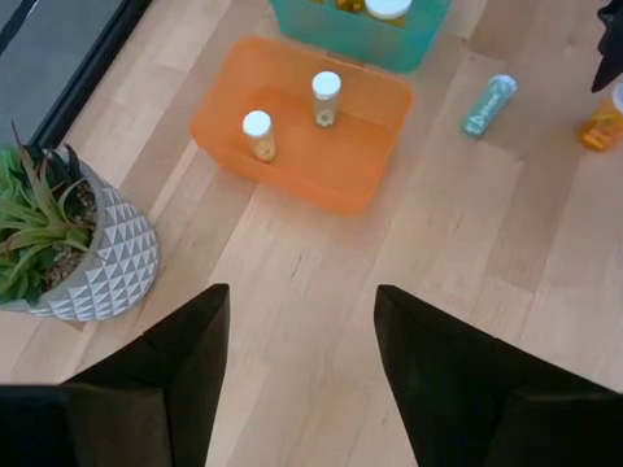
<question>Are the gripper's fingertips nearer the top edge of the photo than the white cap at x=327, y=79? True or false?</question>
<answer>false</answer>
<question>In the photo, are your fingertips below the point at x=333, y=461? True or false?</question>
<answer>false</answer>
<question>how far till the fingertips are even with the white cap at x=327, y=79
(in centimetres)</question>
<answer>32.8</answer>
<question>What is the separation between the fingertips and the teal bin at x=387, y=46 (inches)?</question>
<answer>16.0</answer>
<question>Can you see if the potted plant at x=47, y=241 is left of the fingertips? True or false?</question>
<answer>true</answer>
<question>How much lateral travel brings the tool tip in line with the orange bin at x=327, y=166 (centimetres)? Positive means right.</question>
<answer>5.6</answer>
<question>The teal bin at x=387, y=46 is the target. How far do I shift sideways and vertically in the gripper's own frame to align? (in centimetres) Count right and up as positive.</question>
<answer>11.7, 9.4</answer>
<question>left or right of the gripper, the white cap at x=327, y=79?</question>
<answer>right</answer>
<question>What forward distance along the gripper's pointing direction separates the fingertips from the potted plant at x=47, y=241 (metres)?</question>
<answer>0.178</answer>
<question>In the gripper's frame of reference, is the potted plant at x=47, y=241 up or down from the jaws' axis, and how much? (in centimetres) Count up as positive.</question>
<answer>-4.8</answer>
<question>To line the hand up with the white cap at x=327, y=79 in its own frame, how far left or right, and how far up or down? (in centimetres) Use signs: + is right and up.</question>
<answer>5.0, 6.0</answer>
